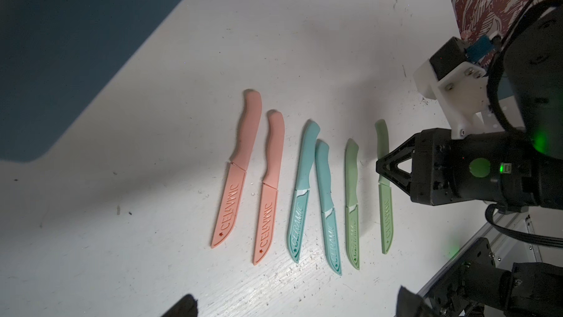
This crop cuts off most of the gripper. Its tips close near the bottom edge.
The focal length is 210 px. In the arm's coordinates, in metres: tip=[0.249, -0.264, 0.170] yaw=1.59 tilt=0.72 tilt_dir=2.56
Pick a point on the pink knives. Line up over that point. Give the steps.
Pink knives: at (249, 135)
Spot straight below the gripper: (235, 245)
Error right in the image ≈ 0.012 m
Error up in the image ≈ 0.119 m
Image right, in the arm's axes = (cos(yaw), sin(yaw)) = (cos(1.59), sin(1.59)) = (-0.019, 1.000)
Image up, in the arm's axes = (-sin(yaw), cos(yaw)) = (-1.000, -0.019)
Move = error right × image right + error up × image up = 0.012 × (-0.019, 1.000) + 0.119 × (-1.000, -0.019) = (-0.119, 0.010) m
Target = tip + move = (0.249, -0.264) + (-0.119, 0.010) = (0.130, -0.254) m
Distance to move = √((-0.119)² + 0.010²) = 0.119 m
Lined up before the move (within 0.02 m)? 0.119 ≥ 0.02, so no
